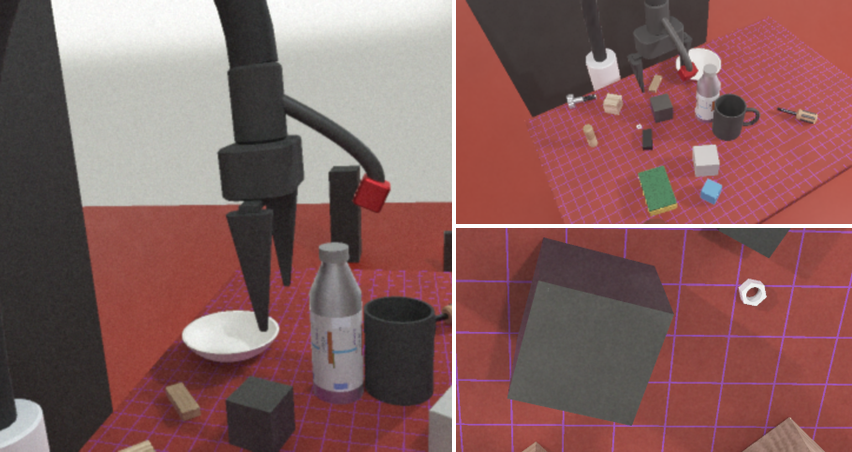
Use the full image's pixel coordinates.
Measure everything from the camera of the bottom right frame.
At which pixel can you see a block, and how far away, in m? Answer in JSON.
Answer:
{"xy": [589, 333], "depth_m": 0.199}

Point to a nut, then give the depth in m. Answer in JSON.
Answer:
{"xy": [754, 298], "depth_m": 0.253}

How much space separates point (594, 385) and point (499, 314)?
6.2cm

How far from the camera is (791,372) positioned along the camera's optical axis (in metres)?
0.276

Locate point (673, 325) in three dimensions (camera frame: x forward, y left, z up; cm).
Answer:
(25.6, -0.8, 0.7)

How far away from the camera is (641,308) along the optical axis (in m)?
0.197

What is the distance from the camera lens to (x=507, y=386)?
260 mm

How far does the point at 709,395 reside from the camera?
0.906 ft

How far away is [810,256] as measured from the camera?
250 mm

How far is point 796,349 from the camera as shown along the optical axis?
271 millimetres

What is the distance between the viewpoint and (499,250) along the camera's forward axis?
22.9cm

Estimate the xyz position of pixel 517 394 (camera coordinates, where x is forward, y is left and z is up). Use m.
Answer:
(0.207, 0.050, -0.020)

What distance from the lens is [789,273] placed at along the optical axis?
253 millimetres
